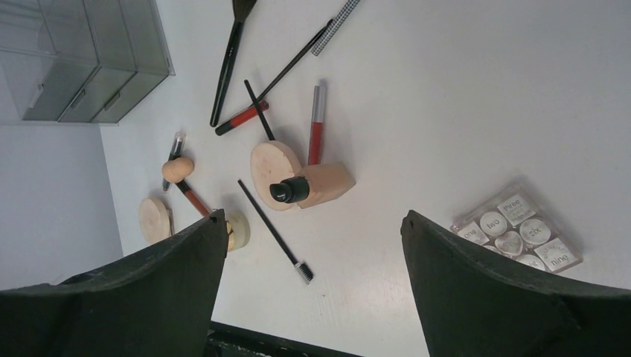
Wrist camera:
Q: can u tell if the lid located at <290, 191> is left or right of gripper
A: The answer is left.
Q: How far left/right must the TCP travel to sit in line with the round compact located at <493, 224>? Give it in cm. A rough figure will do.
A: Around 15 centimetres right.
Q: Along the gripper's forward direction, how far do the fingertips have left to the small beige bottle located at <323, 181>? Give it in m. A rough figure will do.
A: The small beige bottle located at <323, 181>: 0.11 metres.
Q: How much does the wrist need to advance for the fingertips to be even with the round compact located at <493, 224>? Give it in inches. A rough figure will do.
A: Roughly 2 inches.
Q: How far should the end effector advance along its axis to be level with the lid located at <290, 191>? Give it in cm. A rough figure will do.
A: The lid located at <290, 191>: 9 centimetres.
